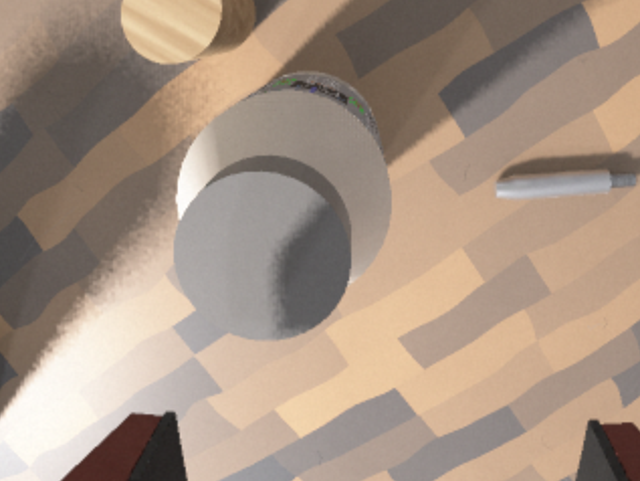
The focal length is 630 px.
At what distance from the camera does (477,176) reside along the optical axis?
0.683 feet

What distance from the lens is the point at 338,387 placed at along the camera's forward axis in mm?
238

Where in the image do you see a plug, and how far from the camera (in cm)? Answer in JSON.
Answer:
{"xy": [562, 184], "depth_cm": 19.9}

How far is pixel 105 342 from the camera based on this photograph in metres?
0.24

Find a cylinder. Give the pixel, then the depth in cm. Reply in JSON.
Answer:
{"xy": [184, 13], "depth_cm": 14.5}

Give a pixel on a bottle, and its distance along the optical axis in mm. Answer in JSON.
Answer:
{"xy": [279, 209], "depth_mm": 101}

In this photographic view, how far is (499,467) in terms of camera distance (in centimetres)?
24.8

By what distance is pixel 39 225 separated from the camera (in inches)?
8.77

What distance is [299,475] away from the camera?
0.25 meters

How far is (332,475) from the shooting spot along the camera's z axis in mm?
253
